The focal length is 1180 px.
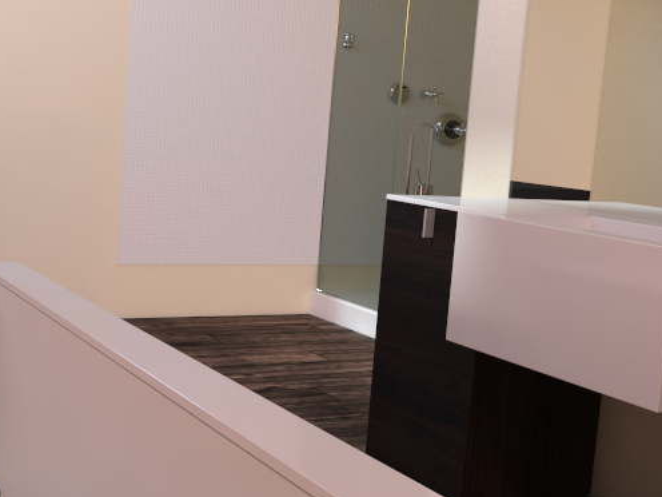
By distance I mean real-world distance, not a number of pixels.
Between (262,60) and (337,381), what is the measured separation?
192 cm

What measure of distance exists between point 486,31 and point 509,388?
1.04 meters

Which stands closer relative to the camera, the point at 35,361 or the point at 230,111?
the point at 35,361

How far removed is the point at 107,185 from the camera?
557 centimetres

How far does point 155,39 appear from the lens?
558 centimetres

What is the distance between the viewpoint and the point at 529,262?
2174 millimetres

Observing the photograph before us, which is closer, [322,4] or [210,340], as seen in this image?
[210,340]

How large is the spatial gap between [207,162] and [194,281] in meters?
0.59

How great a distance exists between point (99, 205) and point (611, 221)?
140 inches

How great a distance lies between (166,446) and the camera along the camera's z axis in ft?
5.08

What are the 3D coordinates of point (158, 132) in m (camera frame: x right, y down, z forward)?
(-0.81, -0.54, 5.64)

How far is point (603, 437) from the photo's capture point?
2666mm

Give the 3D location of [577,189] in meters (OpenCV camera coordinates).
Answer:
(0.57, -0.14, 2.73)

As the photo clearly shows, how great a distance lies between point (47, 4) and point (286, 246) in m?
1.65

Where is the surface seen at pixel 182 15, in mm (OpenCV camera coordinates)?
(-699, -1097, 5629)

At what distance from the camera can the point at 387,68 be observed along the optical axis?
5.56 metres

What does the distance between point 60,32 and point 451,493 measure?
139 inches

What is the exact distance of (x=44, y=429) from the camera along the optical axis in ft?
6.78

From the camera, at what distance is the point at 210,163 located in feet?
19.0

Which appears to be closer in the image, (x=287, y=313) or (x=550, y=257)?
(x=550, y=257)

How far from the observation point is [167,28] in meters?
5.60

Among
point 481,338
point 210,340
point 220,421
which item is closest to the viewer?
point 220,421

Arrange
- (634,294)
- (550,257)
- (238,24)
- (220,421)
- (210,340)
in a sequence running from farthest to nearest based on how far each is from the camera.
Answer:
(238,24)
(210,340)
(550,257)
(634,294)
(220,421)
